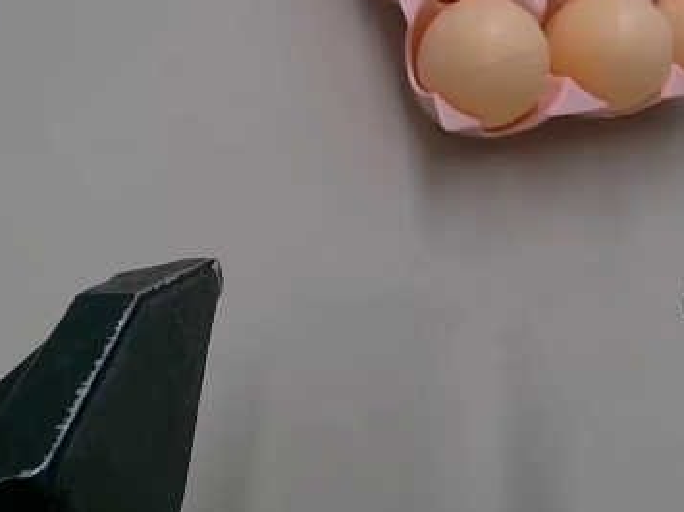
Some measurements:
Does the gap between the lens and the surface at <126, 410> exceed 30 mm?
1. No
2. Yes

2

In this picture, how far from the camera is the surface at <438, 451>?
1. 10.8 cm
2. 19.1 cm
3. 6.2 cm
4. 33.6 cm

2

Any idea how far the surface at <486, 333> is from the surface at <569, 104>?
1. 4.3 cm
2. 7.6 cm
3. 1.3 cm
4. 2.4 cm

2

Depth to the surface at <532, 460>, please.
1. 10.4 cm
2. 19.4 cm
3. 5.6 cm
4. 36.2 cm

2

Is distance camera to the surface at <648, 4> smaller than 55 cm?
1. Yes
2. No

1

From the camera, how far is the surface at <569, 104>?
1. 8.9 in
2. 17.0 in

1

